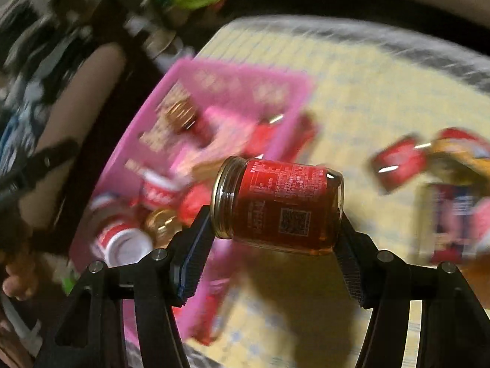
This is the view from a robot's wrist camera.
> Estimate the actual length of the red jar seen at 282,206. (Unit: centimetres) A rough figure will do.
6
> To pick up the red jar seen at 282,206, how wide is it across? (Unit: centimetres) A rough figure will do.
4
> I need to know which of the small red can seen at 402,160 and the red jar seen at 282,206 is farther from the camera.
small red can
